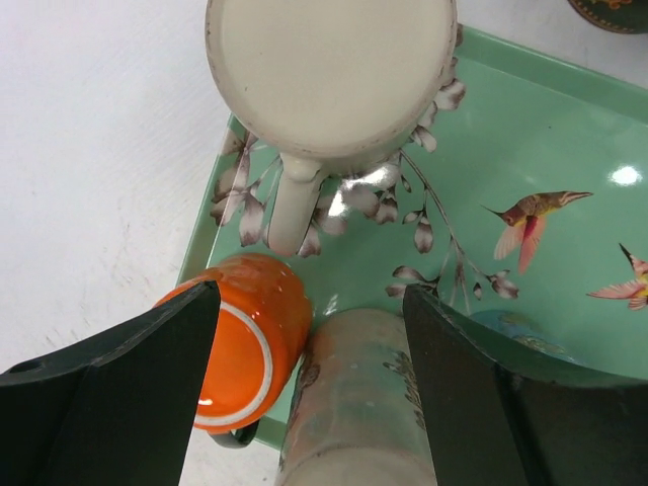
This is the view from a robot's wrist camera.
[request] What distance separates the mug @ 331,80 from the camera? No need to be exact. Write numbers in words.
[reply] Sixteen centimetres.
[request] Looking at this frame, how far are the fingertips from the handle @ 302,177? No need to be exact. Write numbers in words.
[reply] Five centimetres.
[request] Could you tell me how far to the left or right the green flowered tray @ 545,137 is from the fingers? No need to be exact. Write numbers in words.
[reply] Right: fifteen centimetres.
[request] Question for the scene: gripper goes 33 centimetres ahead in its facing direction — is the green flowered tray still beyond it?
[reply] No.
